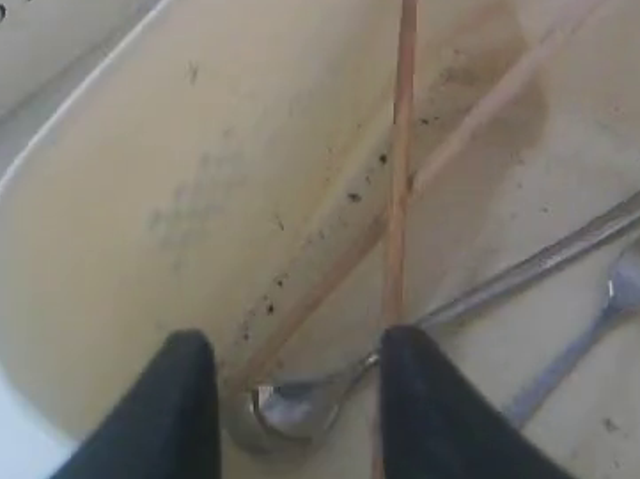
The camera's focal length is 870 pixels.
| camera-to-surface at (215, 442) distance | 0.117 m. |
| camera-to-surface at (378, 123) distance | 0.365 m. |
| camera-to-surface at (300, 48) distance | 0.295 m. |
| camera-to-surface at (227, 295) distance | 0.313 m. |
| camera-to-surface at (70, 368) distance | 0.225 m. |
